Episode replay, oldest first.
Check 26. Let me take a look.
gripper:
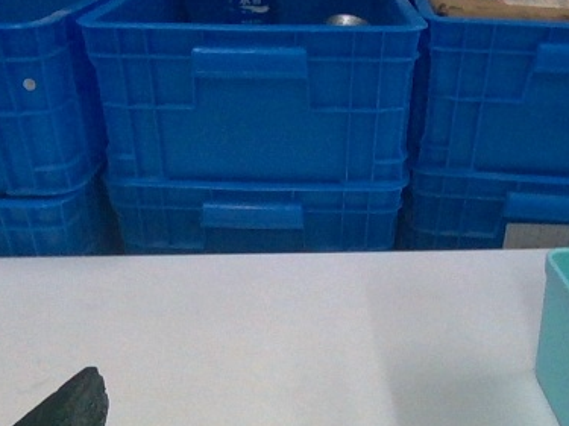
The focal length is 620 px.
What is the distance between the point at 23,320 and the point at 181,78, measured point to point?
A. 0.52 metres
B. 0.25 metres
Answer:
B
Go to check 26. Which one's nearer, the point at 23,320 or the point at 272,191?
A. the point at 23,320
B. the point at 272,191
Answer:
A
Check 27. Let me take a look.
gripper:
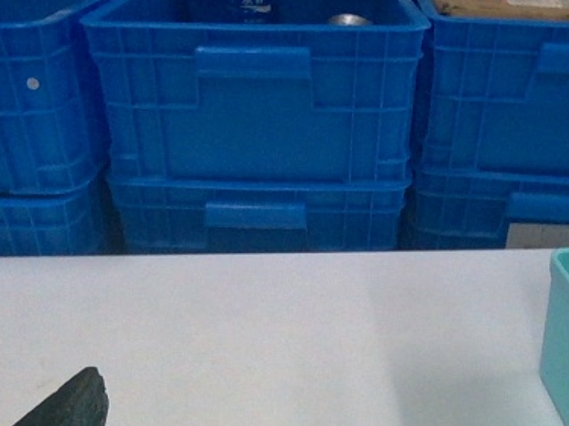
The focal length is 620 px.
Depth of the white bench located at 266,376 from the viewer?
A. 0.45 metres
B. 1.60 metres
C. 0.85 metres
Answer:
A
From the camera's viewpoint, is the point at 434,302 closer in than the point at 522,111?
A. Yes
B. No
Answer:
A
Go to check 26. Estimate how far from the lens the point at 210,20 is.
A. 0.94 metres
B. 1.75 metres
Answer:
A
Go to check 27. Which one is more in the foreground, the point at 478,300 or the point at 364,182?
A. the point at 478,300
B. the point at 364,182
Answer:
A
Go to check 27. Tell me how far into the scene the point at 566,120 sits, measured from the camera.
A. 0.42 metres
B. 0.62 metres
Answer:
B
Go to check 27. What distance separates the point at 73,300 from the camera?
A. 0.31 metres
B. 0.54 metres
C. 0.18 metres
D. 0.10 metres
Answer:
B
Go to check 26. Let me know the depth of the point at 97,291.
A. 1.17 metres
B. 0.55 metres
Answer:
B
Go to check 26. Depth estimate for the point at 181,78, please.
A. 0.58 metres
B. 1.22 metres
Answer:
A
